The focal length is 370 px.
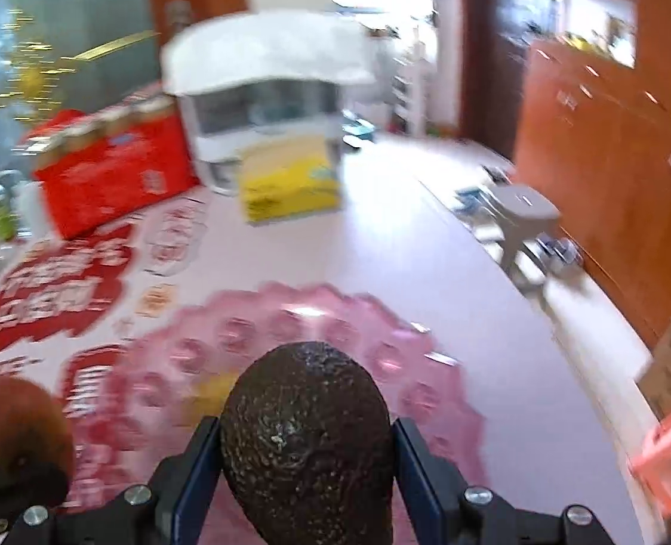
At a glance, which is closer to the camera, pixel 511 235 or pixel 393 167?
pixel 393 167

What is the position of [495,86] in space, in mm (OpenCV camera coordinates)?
(1308, -1553, 2499)

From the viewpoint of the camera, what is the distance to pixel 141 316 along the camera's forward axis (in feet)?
1.231

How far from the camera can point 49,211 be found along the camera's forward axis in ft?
1.633

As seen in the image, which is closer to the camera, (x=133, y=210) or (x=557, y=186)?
(x=133, y=210)

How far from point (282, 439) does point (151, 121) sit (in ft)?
2.006

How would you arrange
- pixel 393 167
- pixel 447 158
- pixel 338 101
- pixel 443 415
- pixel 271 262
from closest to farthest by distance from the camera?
pixel 443 415, pixel 271 262, pixel 338 101, pixel 393 167, pixel 447 158

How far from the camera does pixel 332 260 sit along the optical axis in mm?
437

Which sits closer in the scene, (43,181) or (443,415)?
(443,415)

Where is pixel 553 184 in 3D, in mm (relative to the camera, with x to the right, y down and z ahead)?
(1167, -511, 1674)

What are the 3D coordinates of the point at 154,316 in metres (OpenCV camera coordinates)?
(-0.204, 0.046, 0.374)

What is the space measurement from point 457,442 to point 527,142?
6.826ft

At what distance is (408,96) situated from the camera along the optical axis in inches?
113.80

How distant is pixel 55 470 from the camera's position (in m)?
0.091

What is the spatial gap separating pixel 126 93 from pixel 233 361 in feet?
2.154

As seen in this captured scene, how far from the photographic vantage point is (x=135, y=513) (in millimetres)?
56

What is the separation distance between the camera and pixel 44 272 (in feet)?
1.558

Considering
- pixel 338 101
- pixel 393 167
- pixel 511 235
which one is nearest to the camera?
pixel 338 101

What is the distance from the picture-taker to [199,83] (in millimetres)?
439

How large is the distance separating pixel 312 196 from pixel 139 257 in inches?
10.31

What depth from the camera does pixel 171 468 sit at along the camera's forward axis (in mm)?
75

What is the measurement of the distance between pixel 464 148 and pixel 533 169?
1.108 meters

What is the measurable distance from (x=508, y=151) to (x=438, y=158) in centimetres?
61.9
